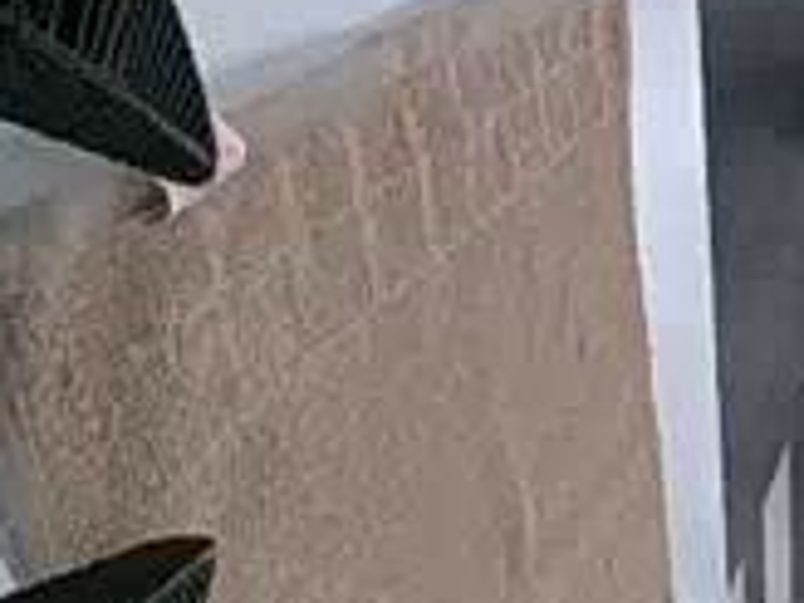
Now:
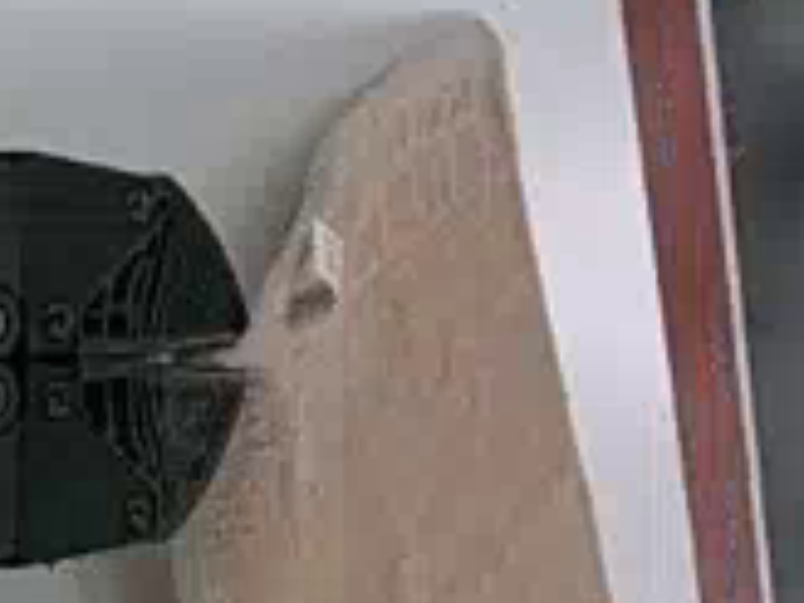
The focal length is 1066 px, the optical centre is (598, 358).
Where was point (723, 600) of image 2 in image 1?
hidden
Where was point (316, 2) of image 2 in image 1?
out of view
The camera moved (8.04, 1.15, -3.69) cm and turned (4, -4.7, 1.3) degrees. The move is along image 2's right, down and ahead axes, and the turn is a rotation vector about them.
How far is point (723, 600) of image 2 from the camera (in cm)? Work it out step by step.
Match in image 1: hidden, so can't triangulate
Estimated depth ≈ 347.2 cm
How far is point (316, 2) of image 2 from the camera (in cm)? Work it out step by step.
Match in image 1: out of view, so can't triangulate
Estimated depth ≈ 37.9 cm
